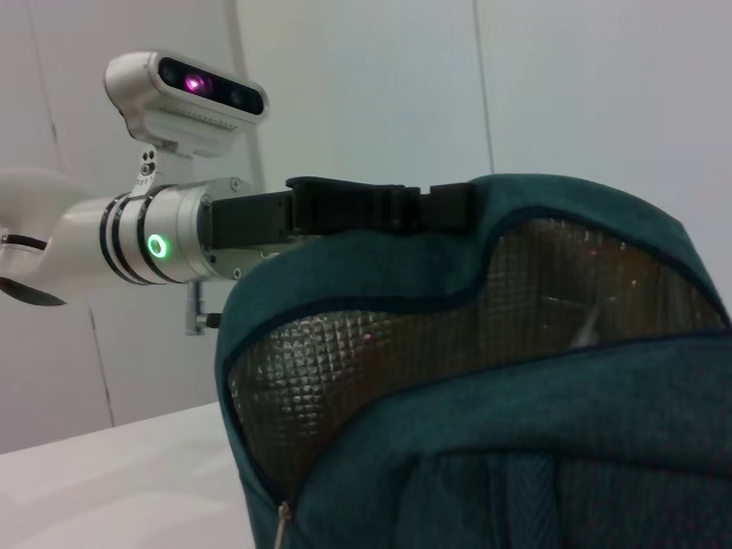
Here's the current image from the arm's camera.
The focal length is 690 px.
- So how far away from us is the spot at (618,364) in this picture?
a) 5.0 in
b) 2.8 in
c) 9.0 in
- c) 9.0 in
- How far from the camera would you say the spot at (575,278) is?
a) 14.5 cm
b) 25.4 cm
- b) 25.4 cm
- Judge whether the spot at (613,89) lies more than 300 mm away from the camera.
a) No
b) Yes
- b) Yes
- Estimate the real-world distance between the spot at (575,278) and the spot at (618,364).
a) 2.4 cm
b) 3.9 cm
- b) 3.9 cm
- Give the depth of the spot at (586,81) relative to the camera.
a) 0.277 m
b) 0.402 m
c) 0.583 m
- c) 0.583 m
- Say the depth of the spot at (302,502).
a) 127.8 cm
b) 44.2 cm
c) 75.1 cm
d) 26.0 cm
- d) 26.0 cm
